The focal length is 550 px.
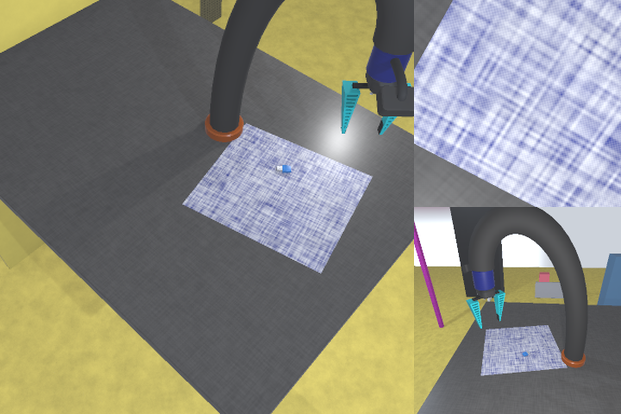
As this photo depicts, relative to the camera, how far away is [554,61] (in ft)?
1.109

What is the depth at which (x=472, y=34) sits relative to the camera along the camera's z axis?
331 mm

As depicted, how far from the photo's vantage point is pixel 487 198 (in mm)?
370

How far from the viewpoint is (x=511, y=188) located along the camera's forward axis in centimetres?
36.7

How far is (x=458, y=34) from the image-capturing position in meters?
0.331
